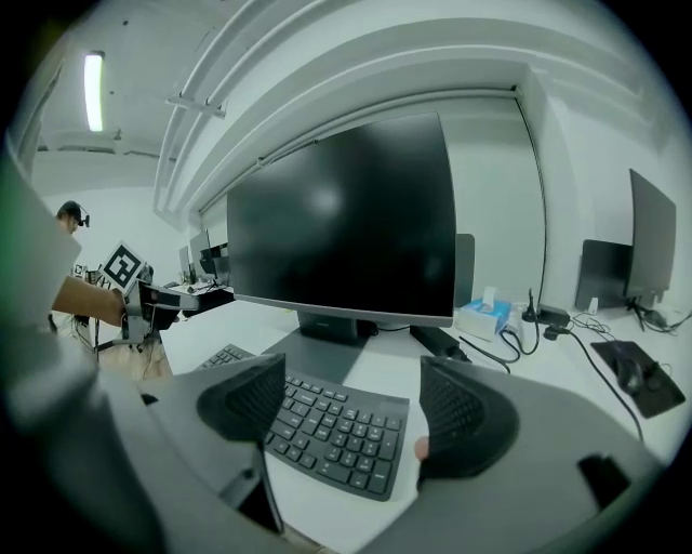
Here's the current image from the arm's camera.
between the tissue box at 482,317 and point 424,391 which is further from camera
The more distant is the tissue box at 482,317.
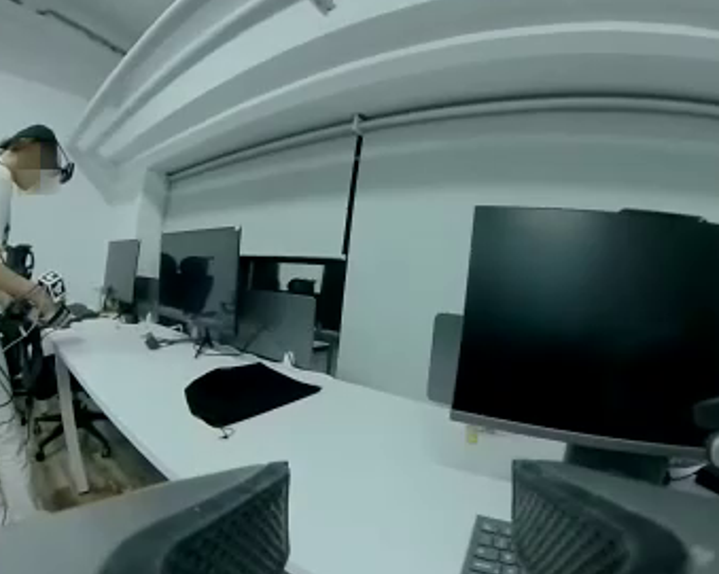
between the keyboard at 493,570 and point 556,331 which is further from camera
The more distant is point 556,331.
